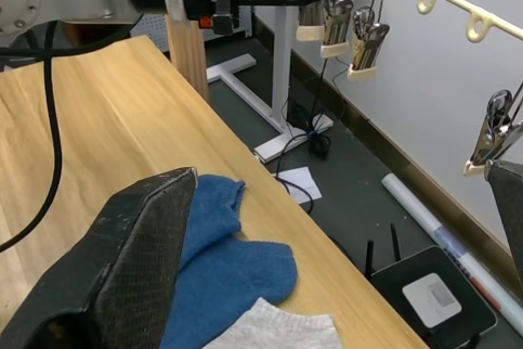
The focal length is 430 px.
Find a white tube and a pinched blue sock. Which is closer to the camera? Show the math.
White tube: at (483, 281), depth ≈ 106.9 cm
Pinched blue sock: at (235, 272), depth ≈ 39.8 cm
Compare the depths: 39.8 < 106.9
Closer to the camera: pinched blue sock
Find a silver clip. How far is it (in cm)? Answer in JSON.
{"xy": [499, 133], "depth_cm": 26.4}
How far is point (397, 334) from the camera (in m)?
0.374
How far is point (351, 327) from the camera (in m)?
0.374
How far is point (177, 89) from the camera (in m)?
0.610
